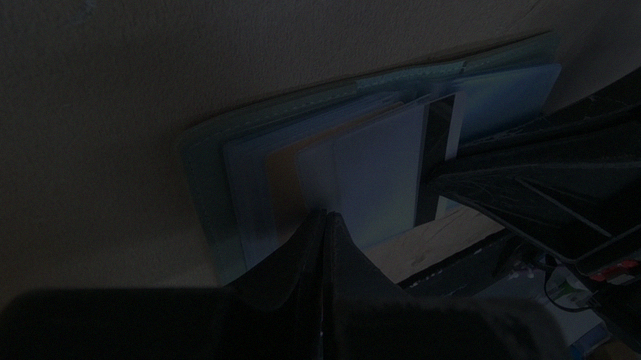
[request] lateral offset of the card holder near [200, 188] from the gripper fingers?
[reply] 3.7 centimeters left
